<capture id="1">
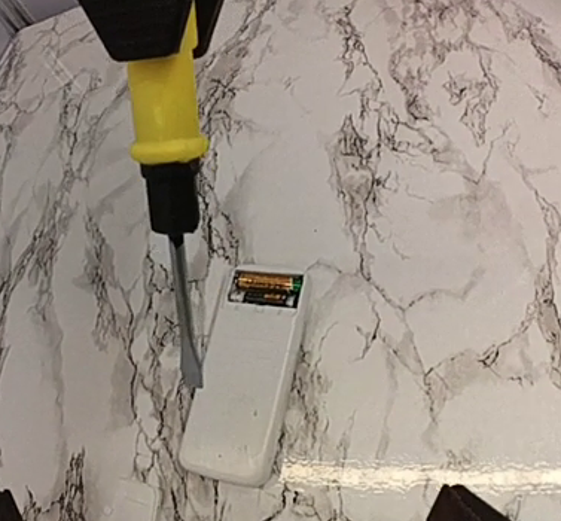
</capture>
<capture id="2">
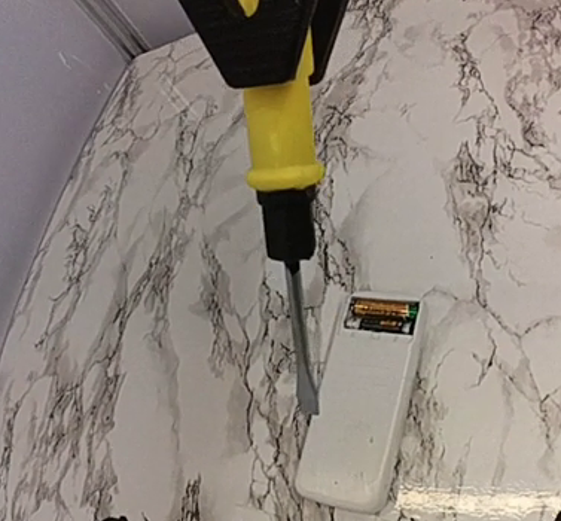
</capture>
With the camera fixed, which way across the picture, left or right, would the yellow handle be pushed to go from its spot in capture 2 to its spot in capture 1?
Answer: left
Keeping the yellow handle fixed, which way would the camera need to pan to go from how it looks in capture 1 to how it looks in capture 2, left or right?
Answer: left
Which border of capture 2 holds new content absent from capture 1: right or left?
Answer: left
